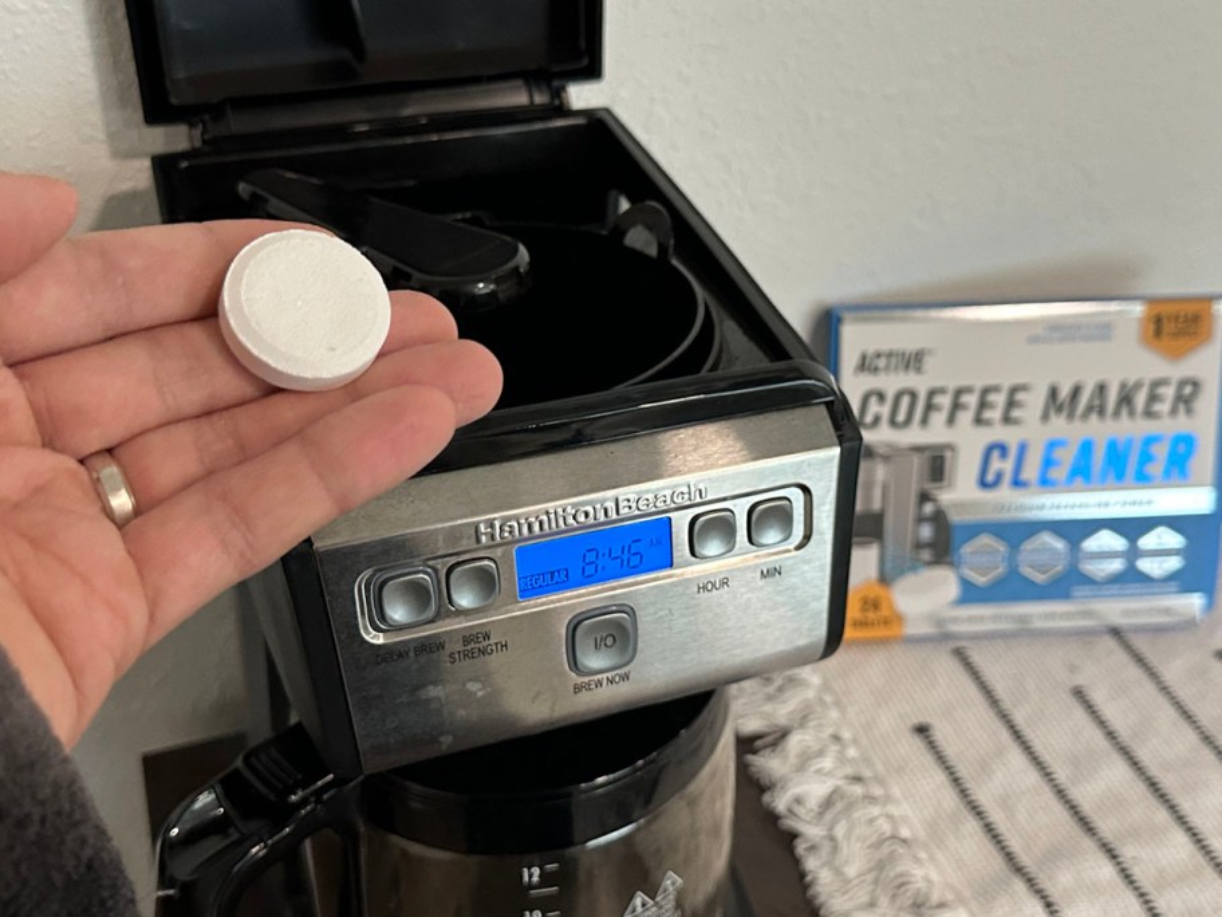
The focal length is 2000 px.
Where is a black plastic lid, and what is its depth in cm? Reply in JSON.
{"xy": [551, 780], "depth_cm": 67.8}
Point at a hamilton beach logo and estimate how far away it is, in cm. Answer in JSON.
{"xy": [586, 512], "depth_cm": 61.2}
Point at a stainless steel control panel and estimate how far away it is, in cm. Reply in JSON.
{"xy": [583, 582], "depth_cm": 62.4}
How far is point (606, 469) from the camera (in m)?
0.615
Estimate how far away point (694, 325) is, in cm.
66.5
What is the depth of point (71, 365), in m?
0.643
